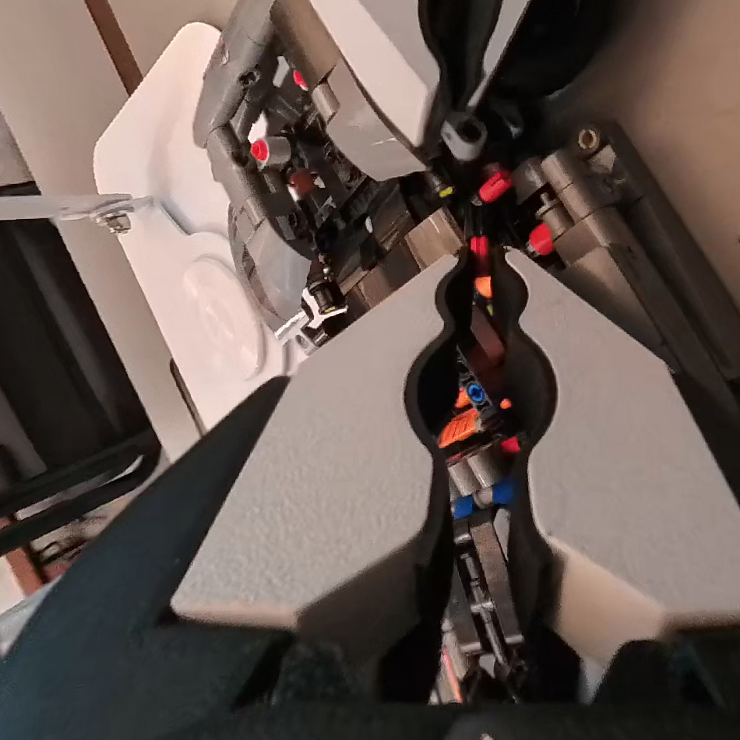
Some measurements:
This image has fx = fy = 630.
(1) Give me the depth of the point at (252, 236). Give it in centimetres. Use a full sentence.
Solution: In camera coordinates, the point at (252, 236) has a depth of 19.3 cm.
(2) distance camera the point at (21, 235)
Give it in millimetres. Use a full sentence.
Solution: Seen from the camera, the point at (21, 235) lies at a depth of 1149 mm.
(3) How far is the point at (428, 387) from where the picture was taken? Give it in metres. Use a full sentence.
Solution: The depth of the point at (428, 387) is 0.099 m.
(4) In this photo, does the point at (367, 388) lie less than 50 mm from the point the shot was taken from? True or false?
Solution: False.
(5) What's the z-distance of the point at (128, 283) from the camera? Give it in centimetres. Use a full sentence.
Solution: Measured from the camera, the point at (128, 283) is 40.6 cm away.
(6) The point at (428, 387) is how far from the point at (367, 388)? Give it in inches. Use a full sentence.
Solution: As the crow flies, the point at (367, 388) to the point at (428, 387) is 0.4 in.
